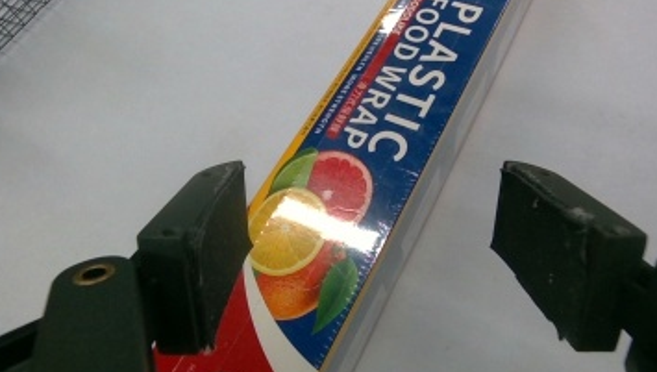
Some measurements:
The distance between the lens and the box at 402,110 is 15 cm.
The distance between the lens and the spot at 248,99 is 24 cm.
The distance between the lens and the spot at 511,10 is 18 cm.
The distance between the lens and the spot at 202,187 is 8 cm.
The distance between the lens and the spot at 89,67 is 29 cm.
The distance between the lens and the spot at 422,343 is 16 cm.
